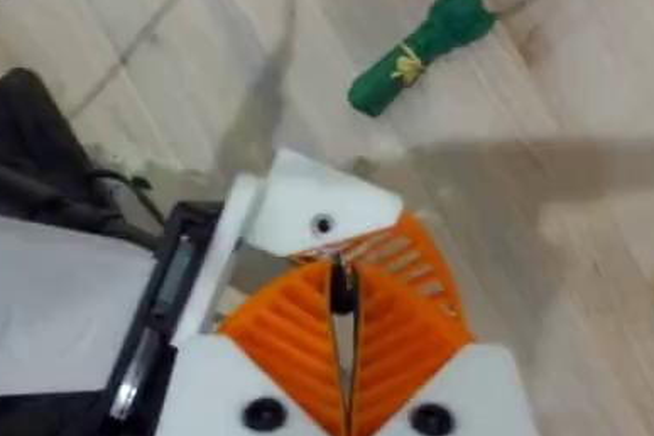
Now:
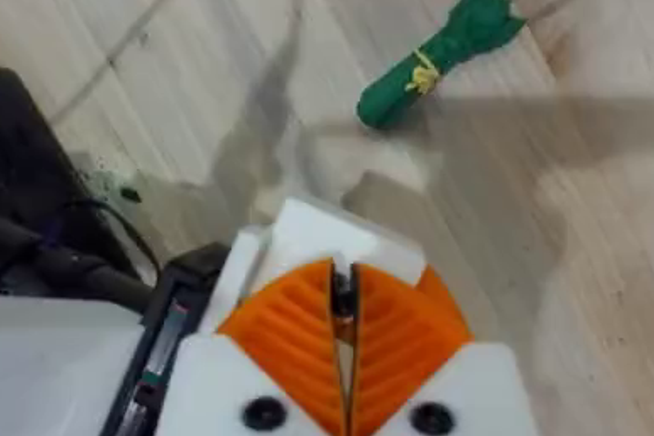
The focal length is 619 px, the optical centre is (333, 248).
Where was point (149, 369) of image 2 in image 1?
[162, 298]
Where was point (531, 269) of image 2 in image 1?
[512, 244]
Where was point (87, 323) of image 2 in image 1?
[106, 248]
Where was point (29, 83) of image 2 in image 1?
[48, 83]
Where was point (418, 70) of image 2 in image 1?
[402, 59]
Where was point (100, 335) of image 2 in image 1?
[117, 259]
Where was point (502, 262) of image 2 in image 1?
[485, 238]
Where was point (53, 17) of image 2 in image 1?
[71, 22]
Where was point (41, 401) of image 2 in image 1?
[66, 310]
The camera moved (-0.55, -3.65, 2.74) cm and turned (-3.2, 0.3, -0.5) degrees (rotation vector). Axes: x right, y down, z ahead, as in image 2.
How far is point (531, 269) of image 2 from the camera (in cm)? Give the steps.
In image 1: (512, 244)
Lens distortion: small
Without the rotation = (512, 244) rotated by (3.2, -0.3, 0.5) degrees = (509, 211)
Shift in y = 211 − 269 = -58 px
Pixels from centre = 211 − 248 = -37 px
Depth = (focal length × move down − pixels from centre × move ahead) ÷ shift = (619 × (-3.65) − (-37) × 2.74) ÷ (-58) = (-2259.35 − (-101.38)) ÷ (-58) = -2157.97 ÷ (-58) = 37.2 cm
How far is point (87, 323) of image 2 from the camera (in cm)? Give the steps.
In image 1: (106, 248)
Lens distortion: small
Without the rotation = (106, 248) rotated by (3.2, -0.3, 0.5) degrees = (102, 211)
Shift in y = 211 − 323 = -112 px
Pixels from centre = 211 − 248 = -37 px
Depth = (focal length × move down − pixels from centre × move ahead) ÷ shift = (619 × (-3.65) − (-37) × 2.74) ÷ (-112) = (-2259.35 − (-101.38)) ÷ (-112) = -2157.97 ÷ (-112) = 19.3 cm
